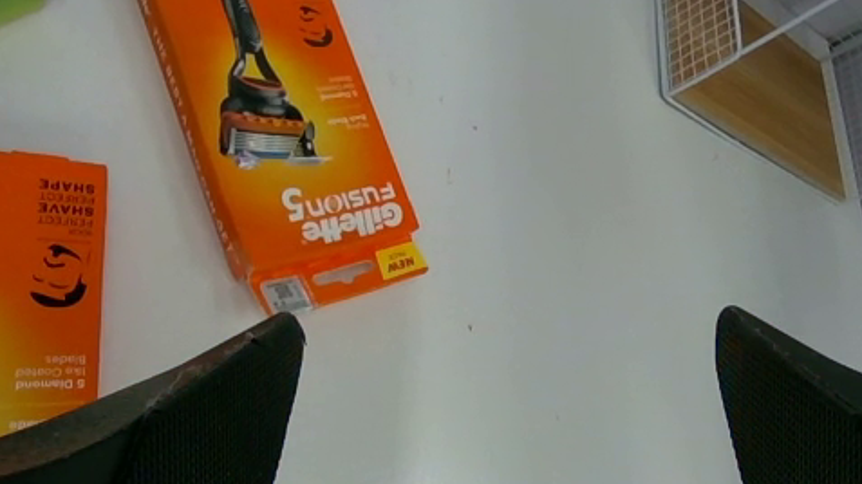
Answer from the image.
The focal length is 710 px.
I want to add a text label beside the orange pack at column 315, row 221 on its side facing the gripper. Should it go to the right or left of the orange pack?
right

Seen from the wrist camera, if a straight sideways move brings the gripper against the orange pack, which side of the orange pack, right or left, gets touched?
right

